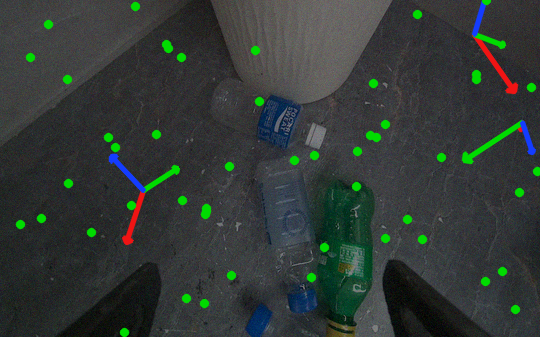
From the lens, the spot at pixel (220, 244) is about 321 mm away.
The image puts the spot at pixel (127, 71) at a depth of 391 mm.
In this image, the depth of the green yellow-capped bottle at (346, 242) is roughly 262 mm.
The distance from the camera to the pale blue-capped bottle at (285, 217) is 271 mm.
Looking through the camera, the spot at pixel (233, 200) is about 334 mm away.
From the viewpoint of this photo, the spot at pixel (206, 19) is 414 mm away.
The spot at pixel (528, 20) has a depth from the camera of 368 mm.
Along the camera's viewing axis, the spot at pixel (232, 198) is 335 mm out.
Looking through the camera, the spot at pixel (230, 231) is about 325 mm away.
